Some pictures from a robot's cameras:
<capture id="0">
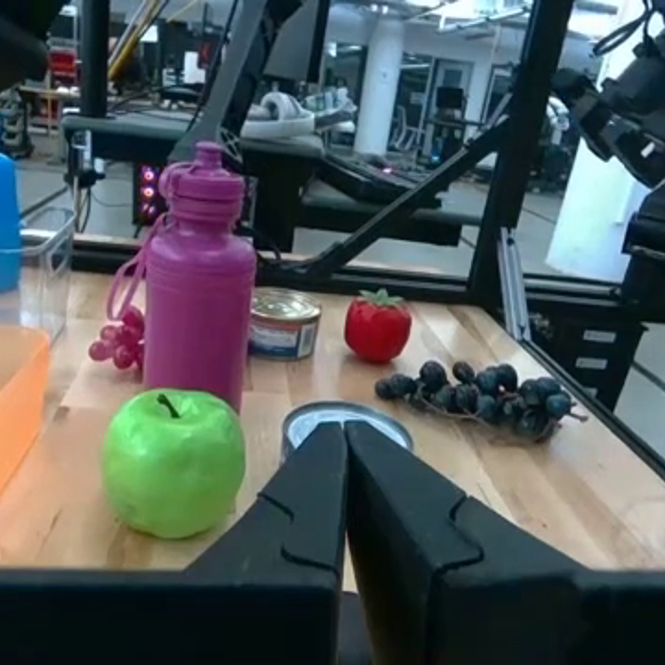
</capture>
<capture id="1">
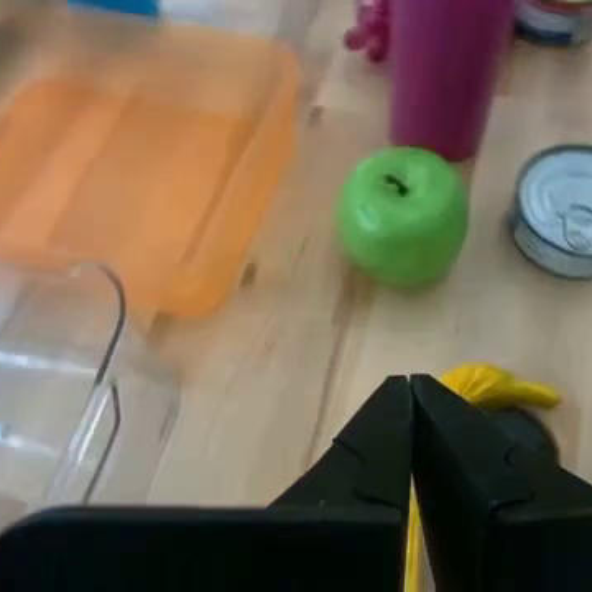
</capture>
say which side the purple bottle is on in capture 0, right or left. left
